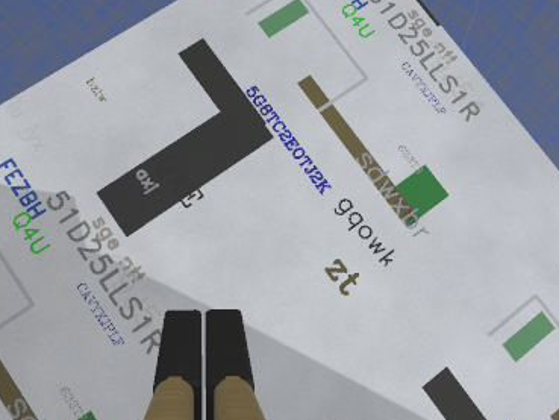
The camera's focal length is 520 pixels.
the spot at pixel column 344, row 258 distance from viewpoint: 0.19m
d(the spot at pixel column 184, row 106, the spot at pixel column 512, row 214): 0.13m
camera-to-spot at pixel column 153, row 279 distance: 0.17m
